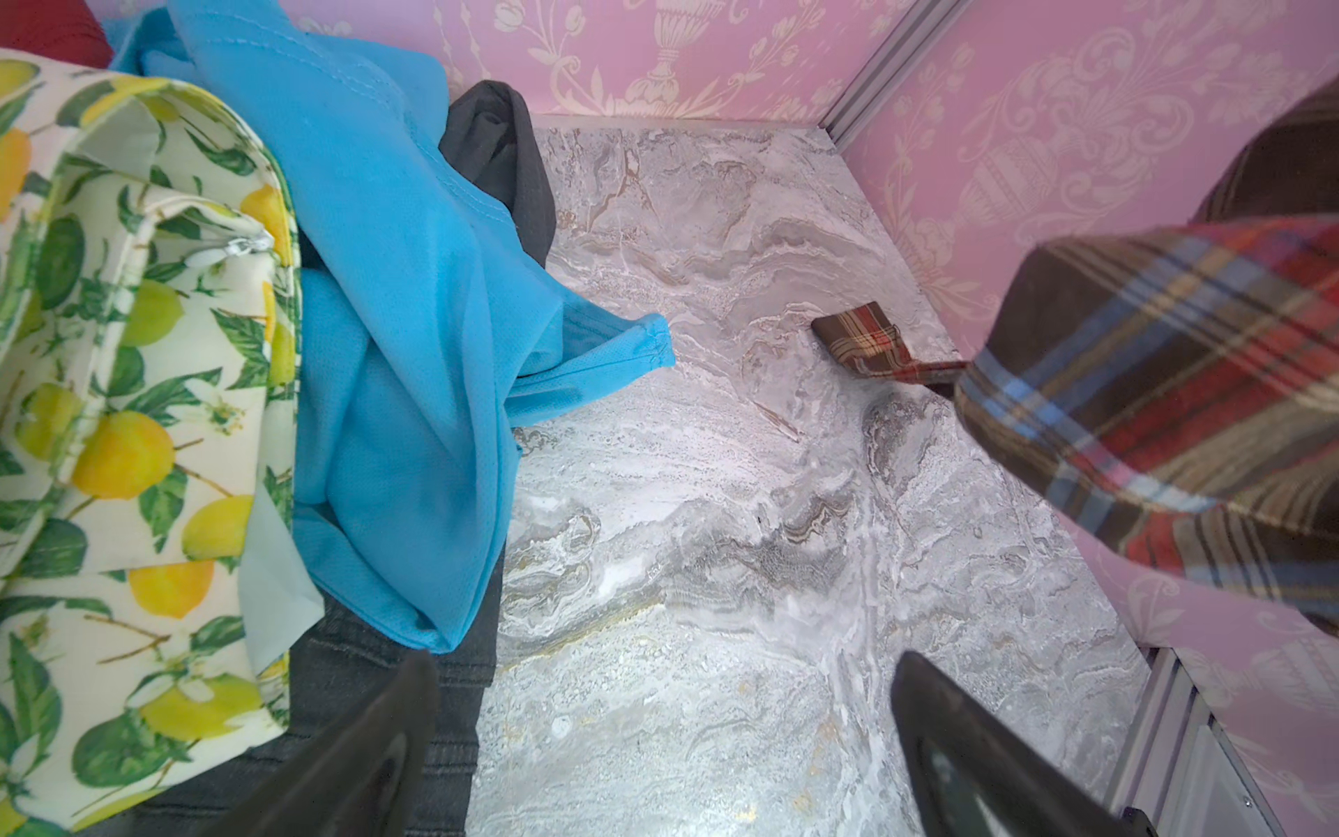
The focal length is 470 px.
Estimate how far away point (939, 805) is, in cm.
8.1
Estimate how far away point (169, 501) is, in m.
0.13
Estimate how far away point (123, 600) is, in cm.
12.6
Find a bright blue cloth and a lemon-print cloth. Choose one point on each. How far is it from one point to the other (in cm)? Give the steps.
Bright blue cloth: pixel (453, 347), depth: about 17.0 cm
Lemon-print cloth: pixel (150, 303), depth: about 14.1 cm
Offset in the image plane: about 7.8 cm
Depth offset = 17.0 - 14.1 = 2.9 cm
Total distance = sqrt(offset in the image plane^2 + depth offset^2) = sqrt(7.8^2 + 2.9^2) = 8.3 cm
